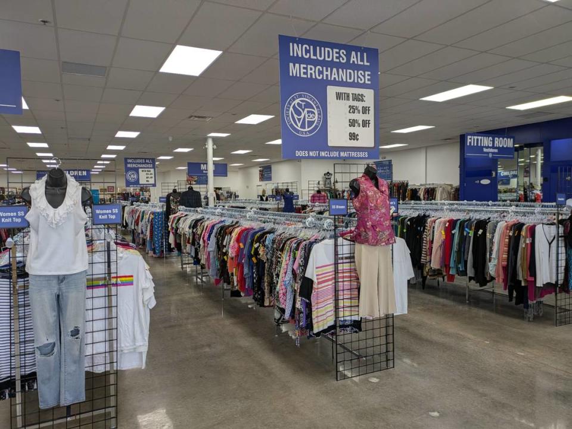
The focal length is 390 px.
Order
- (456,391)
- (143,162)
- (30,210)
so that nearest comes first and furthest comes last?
(30,210) → (456,391) → (143,162)

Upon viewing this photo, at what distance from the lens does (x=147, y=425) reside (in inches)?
114

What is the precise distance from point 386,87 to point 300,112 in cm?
425

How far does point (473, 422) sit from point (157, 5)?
4.42m

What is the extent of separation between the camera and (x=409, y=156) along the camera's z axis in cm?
1775

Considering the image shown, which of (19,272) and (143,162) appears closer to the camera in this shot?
(19,272)

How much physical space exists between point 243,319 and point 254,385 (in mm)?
1819

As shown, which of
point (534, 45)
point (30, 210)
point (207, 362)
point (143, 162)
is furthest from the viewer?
point (143, 162)

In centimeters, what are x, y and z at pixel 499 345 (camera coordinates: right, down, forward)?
(229, 141, 419)

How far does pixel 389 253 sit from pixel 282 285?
104cm

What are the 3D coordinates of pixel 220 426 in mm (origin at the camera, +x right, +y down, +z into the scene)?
(-474, 1546, 2838)

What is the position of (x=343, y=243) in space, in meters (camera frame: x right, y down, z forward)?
(0.52, 0.26, 3.54)

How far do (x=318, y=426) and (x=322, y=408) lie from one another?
250mm

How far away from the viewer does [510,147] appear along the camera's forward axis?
8.63m

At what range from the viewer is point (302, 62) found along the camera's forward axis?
3.37 meters

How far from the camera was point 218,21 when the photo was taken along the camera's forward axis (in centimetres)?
411

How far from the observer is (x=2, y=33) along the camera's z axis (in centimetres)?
418

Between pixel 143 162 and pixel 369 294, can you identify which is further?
pixel 143 162

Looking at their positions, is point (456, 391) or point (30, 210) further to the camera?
point (456, 391)

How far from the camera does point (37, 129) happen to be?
9930mm

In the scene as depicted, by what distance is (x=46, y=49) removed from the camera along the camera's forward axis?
15.4ft

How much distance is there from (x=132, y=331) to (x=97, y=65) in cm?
396

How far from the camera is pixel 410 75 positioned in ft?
20.5
